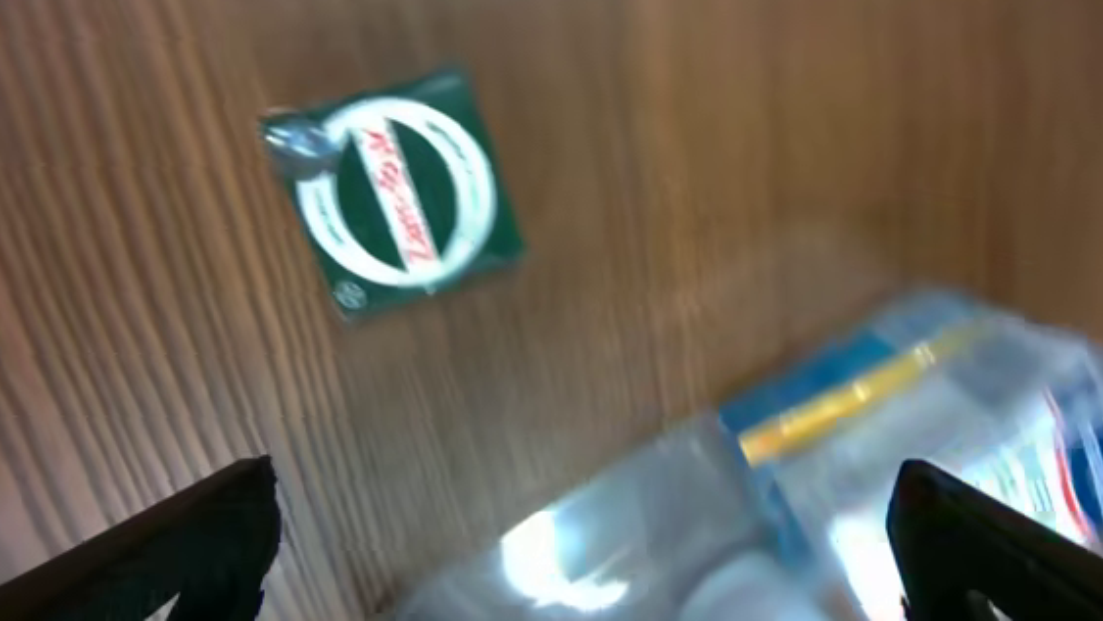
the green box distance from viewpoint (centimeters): 19.1
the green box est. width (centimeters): 6.0
